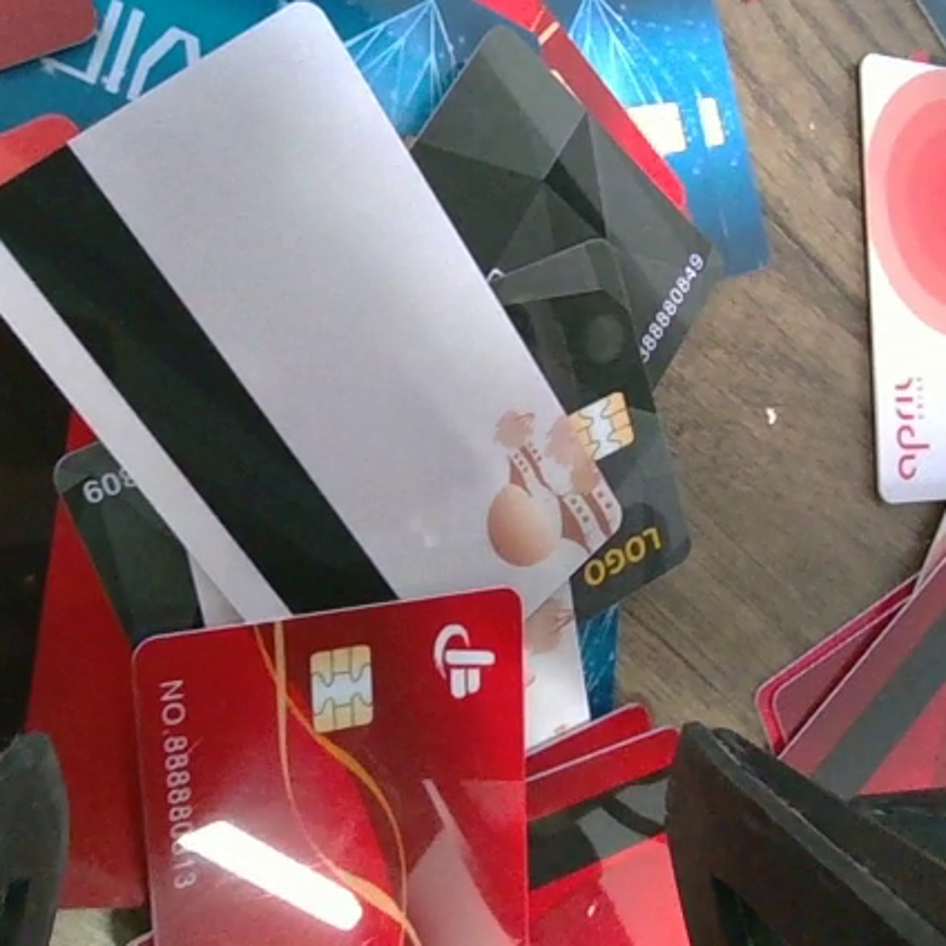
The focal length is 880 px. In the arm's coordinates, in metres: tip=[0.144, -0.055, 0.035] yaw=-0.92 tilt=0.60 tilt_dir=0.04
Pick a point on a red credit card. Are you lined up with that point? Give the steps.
Red credit card: at (335, 761)
Spot straight below the gripper: (310, 740)
Offset right in the picture ≈ 0.003 m
Offset up in the picture ≈ -0.004 m
Picture right, in the arm's axes = (cos(yaw), sin(yaw)) = (cos(-0.92), sin(-0.92)) = (0.606, -0.796)
Picture up, in the arm's axes = (-sin(yaw), cos(yaw)) = (0.796, 0.606)
Move = offset right × picture right + offset up × picture up = 0.003 × (0.606, -0.796) + (-0.004) × (0.796, 0.606) = (-0.001, -0.005) m
Goal = tip + move = (0.144, -0.055) + (-0.001, -0.005) = (0.143, -0.060) m
Distance to move = √((-0.001)² + (-0.005)²) = 0.005 m
Lined up (within 0.02 m)? 0.005 < 0.02, so yes
